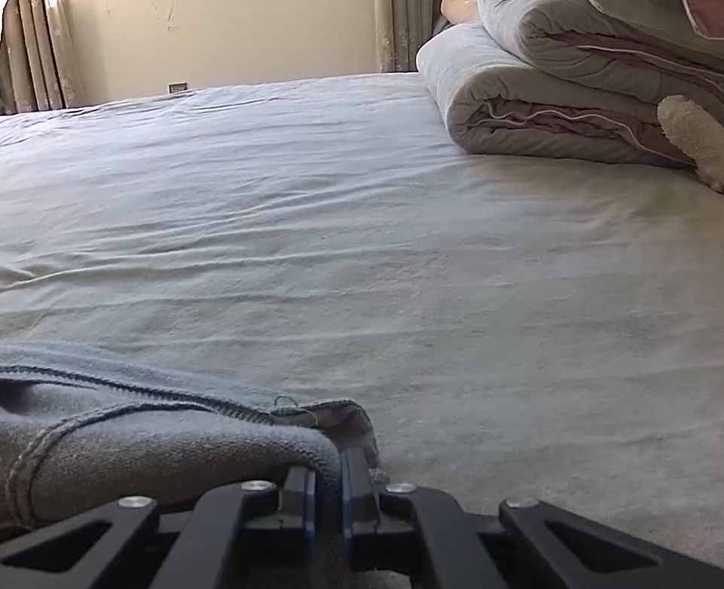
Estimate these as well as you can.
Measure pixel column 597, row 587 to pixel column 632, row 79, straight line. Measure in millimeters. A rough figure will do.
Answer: 776 mm.
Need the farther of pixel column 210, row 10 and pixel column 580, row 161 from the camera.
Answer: Pixel column 210, row 10.
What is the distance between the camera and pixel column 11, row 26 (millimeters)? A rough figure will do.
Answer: 1973 mm.
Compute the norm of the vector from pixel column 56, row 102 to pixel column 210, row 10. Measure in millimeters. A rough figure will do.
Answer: 832 mm.
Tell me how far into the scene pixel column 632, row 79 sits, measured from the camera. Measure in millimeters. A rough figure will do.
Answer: 671 mm.
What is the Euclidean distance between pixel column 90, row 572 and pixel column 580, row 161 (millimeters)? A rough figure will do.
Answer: 777 mm.
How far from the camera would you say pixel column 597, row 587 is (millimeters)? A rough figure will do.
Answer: 61 mm.
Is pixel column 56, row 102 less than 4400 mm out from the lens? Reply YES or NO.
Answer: YES.
